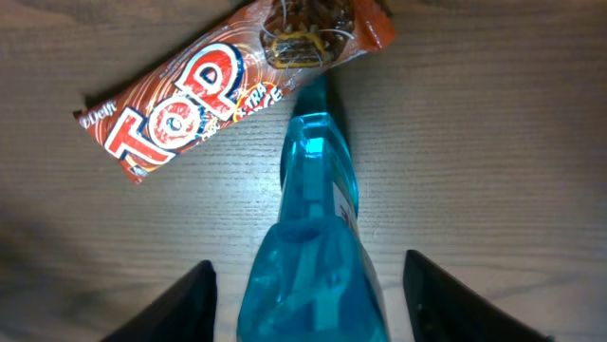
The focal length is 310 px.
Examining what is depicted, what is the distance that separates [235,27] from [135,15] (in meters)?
0.056

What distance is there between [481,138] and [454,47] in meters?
0.056

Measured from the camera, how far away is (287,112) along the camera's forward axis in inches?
6.95

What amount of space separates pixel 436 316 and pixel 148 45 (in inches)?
6.91

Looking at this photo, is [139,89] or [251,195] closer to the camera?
[139,89]

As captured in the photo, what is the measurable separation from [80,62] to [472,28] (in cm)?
20.9

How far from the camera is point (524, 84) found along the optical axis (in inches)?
6.58

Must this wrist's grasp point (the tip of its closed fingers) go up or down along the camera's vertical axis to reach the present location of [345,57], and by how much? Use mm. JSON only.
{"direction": "up", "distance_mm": 87}

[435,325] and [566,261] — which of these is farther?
[566,261]

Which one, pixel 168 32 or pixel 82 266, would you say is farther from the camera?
pixel 82 266

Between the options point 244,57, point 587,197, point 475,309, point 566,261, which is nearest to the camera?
point 475,309

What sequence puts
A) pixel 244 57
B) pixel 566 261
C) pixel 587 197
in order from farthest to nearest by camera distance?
pixel 566 261
pixel 587 197
pixel 244 57

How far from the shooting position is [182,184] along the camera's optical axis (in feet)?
0.651

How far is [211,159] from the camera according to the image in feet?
0.625

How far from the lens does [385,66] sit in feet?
0.540

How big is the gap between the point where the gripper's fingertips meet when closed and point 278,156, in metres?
0.104

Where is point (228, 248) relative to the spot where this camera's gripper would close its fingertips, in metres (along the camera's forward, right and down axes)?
(0.126, -0.052, 0.022)

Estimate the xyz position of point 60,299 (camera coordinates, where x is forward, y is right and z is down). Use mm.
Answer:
(247, -195, 105)

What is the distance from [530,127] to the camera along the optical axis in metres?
0.178

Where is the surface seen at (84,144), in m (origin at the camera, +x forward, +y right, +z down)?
(0.187, -0.132, -0.015)

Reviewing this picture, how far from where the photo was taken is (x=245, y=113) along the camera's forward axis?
0.161m

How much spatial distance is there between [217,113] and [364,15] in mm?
84

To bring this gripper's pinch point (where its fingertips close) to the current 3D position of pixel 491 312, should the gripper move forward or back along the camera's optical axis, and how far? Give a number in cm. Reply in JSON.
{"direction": "back", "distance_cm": 3.5}

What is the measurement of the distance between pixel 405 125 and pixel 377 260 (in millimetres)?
102

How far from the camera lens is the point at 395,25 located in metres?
0.156

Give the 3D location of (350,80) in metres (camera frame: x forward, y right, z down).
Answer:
(0.168, 0.027, -0.049)

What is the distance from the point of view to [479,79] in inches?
6.56
